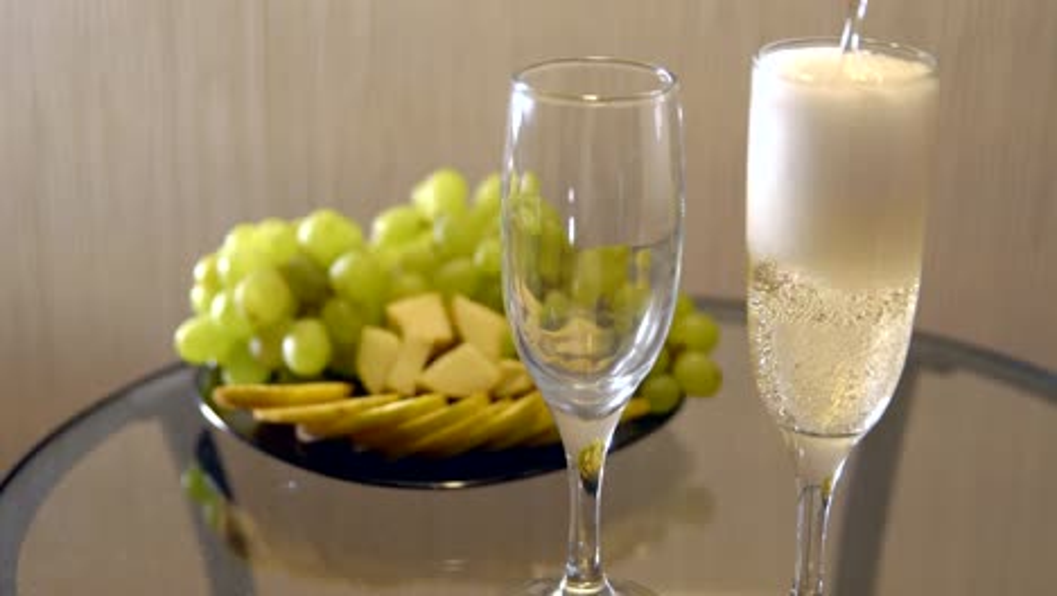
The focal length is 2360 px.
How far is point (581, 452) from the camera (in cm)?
78.8
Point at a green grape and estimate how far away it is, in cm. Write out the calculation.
Pixel: (328, 235)
Opposite edges: (299, 235), (362, 235)
Apparent size = 362 - 299 = 63 px
Actual size ≈ 2.5 cm
Depth = focal length · actual size / apparent size = 2360 · 2.5 / 63 = 93.7 cm
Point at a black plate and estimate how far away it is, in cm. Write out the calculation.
Pixel: (405, 468)
Opposite edges: (206, 418), (658, 427)
Apparent size = √((658 - 206)² + (427 - 418)²) = 452 px
Actual size ≈ 16.5 cm
Depth = focal length · actual size / apparent size = 2360 · 16.5 / 452 = 86.2 cm
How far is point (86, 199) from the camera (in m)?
1.239
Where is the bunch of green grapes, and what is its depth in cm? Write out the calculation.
Pixel: (405, 256)
Opposite edges: (193, 287), (685, 296)
Apparent size = √((685 - 193)² + (296 - 287)²) = 492 px
Actual size ≈ 19.3 cm
Depth = focal length · actual size / apparent size = 2360 · 19.3 / 492 = 92.6 cm
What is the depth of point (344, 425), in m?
0.866
